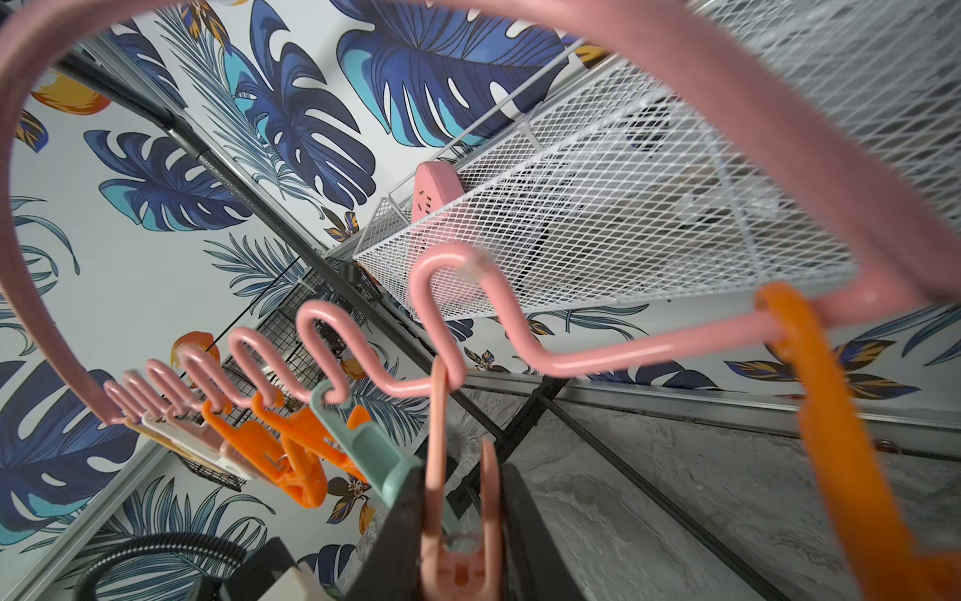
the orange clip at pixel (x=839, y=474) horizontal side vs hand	right
